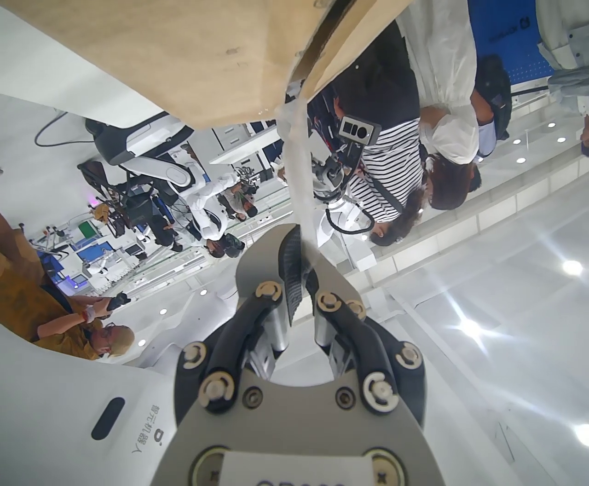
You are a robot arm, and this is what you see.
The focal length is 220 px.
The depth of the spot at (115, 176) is 2275 millimeters.
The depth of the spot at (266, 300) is 88 millimeters.
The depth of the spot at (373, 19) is 153 millimeters.
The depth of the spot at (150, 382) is 401 millimeters.
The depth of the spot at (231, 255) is 2068 millimeters.
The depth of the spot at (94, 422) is 294 millimeters.
